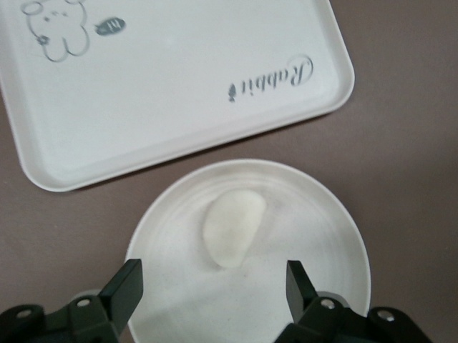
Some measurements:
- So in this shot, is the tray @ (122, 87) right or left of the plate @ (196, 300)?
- Left.
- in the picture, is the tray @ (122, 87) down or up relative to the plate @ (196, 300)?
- Up.
